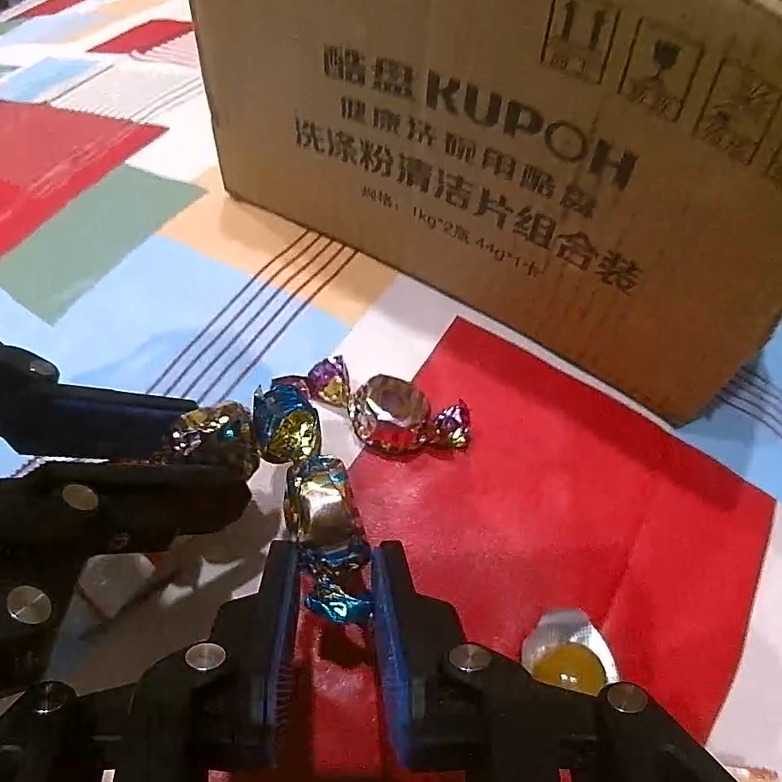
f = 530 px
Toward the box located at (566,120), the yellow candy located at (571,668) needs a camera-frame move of 0.2 in left, 5.9 in up and 0.4 in back.
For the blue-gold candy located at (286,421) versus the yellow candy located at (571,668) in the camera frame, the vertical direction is up.
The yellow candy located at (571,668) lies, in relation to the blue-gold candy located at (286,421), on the right side of it in the image.
